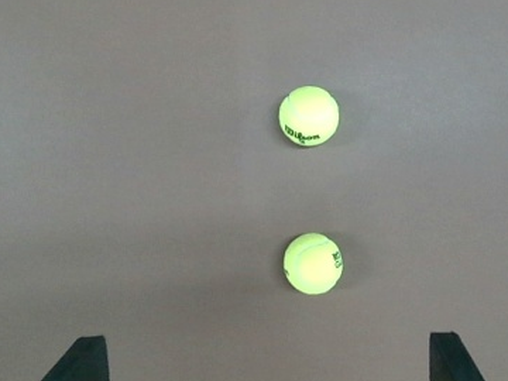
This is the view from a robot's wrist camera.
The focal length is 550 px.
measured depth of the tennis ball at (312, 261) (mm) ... 601
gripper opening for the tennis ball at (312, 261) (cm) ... 6.5
